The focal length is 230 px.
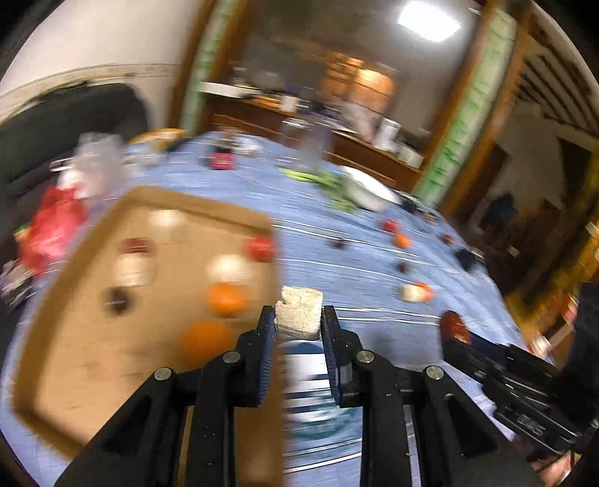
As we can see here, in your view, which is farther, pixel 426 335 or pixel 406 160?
pixel 406 160

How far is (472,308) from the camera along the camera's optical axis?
0.379m

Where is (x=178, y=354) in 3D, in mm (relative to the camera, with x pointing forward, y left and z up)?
(157, 99, -84)

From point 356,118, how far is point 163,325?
1.122 meters

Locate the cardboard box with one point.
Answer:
[75, 337]

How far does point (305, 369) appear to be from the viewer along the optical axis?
0.644ft

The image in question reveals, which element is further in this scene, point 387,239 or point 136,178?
point 387,239

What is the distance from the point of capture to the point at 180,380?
0.224 ft

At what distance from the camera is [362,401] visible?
0.067 metres

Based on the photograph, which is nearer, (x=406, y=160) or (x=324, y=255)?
(x=324, y=255)

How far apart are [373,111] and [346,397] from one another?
4.304 ft

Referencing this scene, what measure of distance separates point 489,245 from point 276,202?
3.521m

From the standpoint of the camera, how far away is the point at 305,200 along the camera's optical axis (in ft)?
1.470

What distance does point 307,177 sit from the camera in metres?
0.524

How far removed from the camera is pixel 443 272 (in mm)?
443

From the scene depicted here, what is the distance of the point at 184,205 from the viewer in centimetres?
26.5

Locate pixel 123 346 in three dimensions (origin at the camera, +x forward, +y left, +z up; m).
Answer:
(0.137, 0.144, -0.078)

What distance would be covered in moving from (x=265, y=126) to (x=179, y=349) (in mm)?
1108
